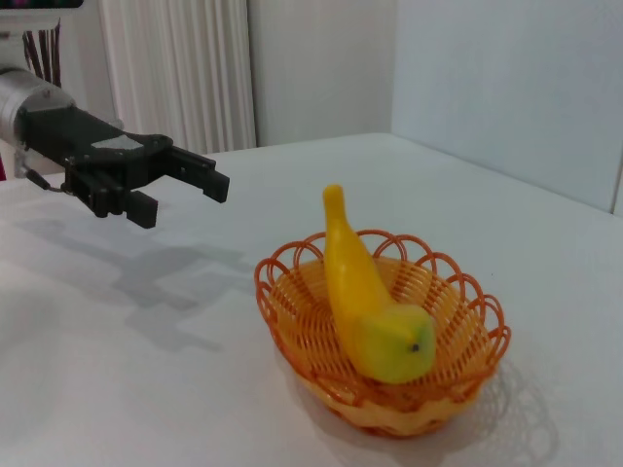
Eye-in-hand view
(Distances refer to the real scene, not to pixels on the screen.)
What's the spatial distance between the spot at pixel (324, 443) and the spot at pixel (214, 114)? Answer in a sentence. That's roughly 1635 mm.
how far away is the spot at pixel (324, 443) from the camera in this shot
Tell me briefly. Somewhere near 286 mm.
I'd like to know the distance between the spot at pixel (148, 420) and the spot at pixel (324, 422). Tell me briefly. Around 90 mm.
